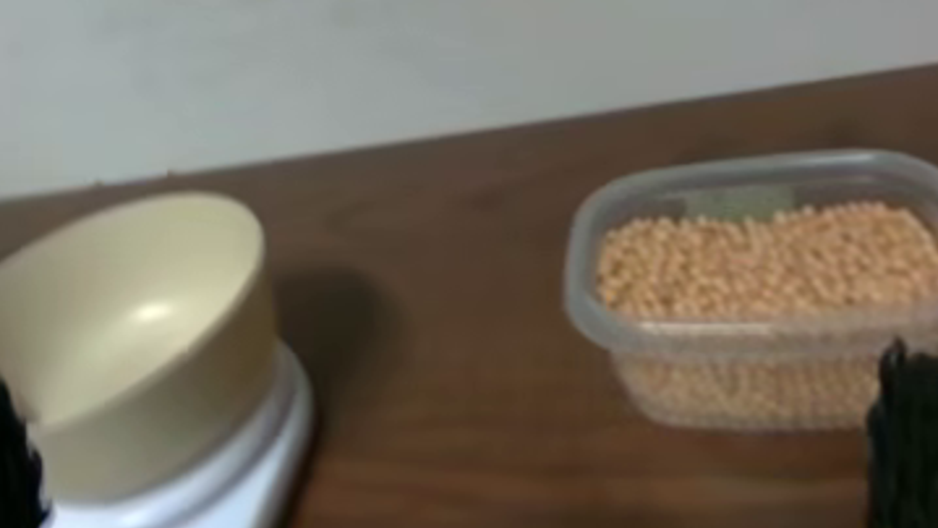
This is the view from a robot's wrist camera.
Query: Horizontally, is the bowl located at (116, 320) to the left or right of the gripper in the frame?
Result: left
Query: Would a 20 centimetres advance of the gripper leave its fingertips short of the spot where they're even with the bowl located at (116, 320)? Reply YES or NO.
Result: YES
